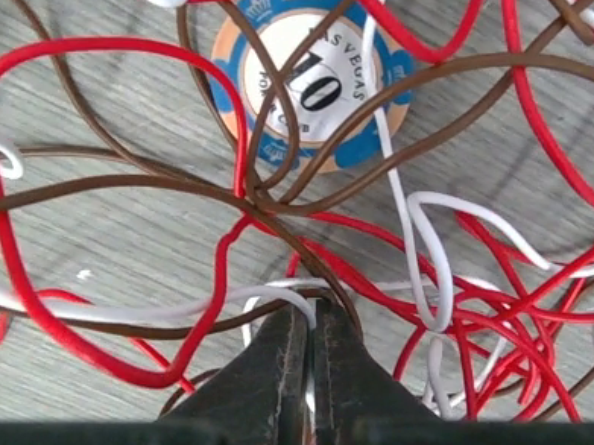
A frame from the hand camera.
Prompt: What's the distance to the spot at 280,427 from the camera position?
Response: 3.0 in.

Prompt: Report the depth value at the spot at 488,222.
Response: 5.7 in.

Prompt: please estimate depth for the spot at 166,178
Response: 5.2 in.

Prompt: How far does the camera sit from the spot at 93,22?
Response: 5.2 in.

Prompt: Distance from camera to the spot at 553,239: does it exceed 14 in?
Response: Nope.

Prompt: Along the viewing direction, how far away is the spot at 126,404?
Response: 7.3 in.

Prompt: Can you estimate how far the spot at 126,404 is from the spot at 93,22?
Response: 4.2 in.

